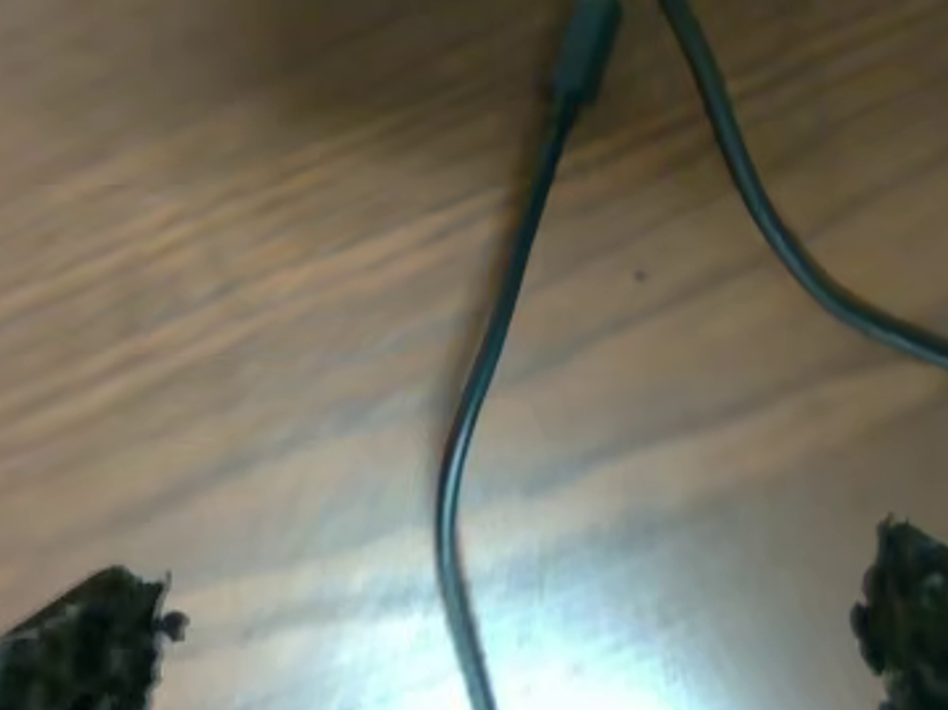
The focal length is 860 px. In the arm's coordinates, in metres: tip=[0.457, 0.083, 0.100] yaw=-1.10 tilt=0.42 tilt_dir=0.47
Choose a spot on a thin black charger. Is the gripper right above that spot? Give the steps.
Thin black charger: at (487, 386)
Going straight down, the gripper lands at: (483, 456)
Offset right in the image ~ 0.001 m
Offset up in the image ~ 0.017 m
Image right, in the arm's axes = (cos(yaw), sin(yaw)) = (cos(-1.10), sin(-1.10)) = (0.454, -0.891)
Image up, in the arm's axes = (-sin(yaw), cos(yaw)) = (0.891, 0.454)
Move = offset right * image right + offset up * image up = 0.001 * (0.454, -0.891) + 0.017 * (0.891, 0.454) = (0.016, 0.007) m
Goal = tip + move = (0.457, 0.083) + (0.016, 0.007) = (0.473, 0.090) m
Distance to move = sqrt(0.016**2 + 0.007**2) = 0.017 m
Lined up (within 0.02 m)? 0.017 < 0.02, so yes
